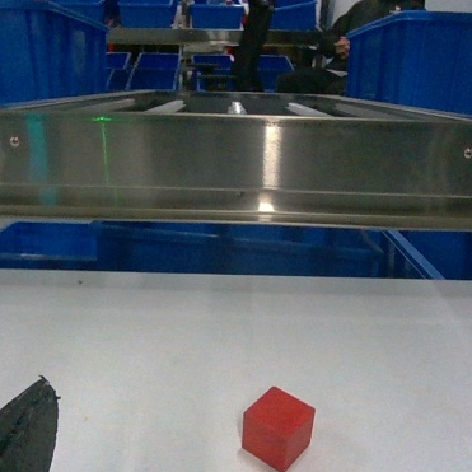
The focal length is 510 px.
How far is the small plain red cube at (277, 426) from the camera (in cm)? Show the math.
Real size ≈ 4.8 cm
Edges: (257, 457), (296, 398)
Size in pixels = √((296 - 257)² + (457 - 398)²) = 71 px
Depth = focal length · real size / size in pixels = 510 · 4.8 / 71 = 34.5 cm
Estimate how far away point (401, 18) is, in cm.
87.7
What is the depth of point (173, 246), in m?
0.844
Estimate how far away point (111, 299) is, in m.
0.517
